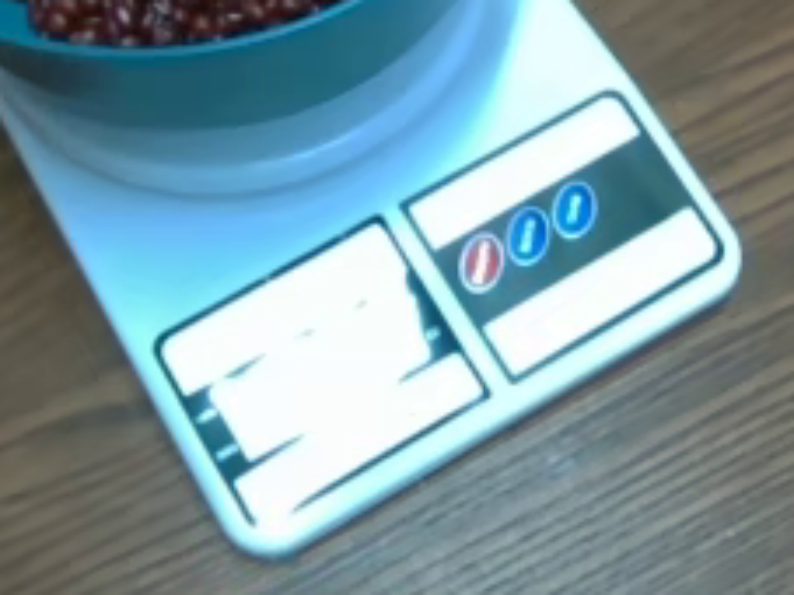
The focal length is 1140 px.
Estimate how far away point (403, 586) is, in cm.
28.6
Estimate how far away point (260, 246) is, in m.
0.294
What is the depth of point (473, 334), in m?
0.290
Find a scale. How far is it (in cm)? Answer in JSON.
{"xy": [379, 264], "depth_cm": 29.3}
